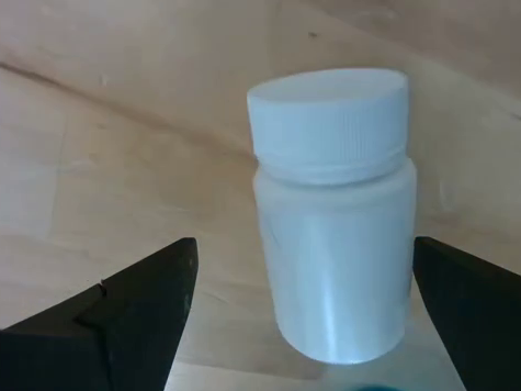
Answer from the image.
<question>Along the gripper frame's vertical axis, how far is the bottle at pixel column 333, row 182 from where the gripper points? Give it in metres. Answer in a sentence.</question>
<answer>In the end effector frame, the vertical misalignment between the approach axis and the bottle is 0.031 m up.</answer>
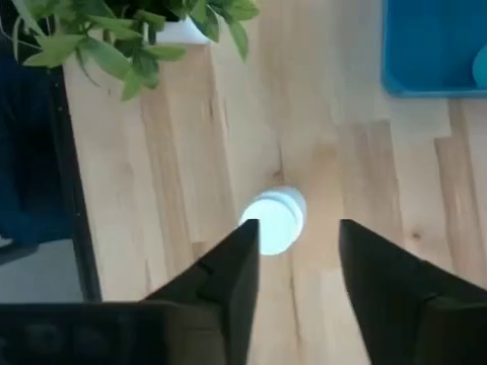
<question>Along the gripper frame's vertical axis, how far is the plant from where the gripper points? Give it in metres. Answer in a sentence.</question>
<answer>In the end effector frame, the vertical misalignment between the approach axis and the plant is 0.067 m up.</answer>
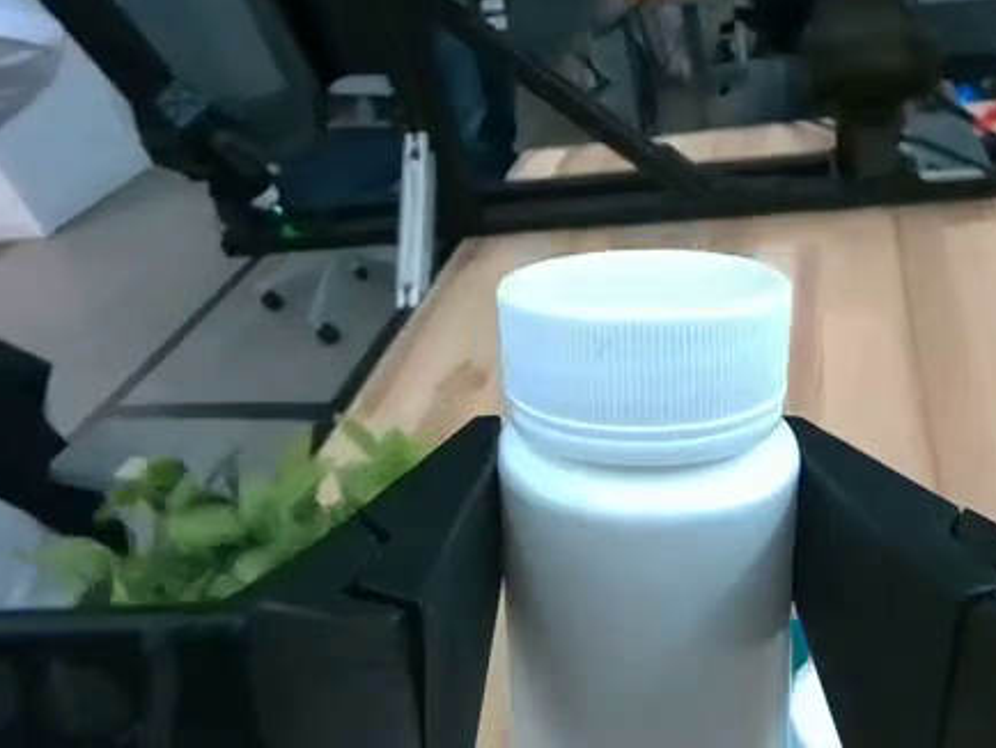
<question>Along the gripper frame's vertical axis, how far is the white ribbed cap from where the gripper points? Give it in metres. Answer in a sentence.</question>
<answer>In the end effector frame, the vertical misalignment between the approach axis and the white ribbed cap is 0.029 m up.</answer>
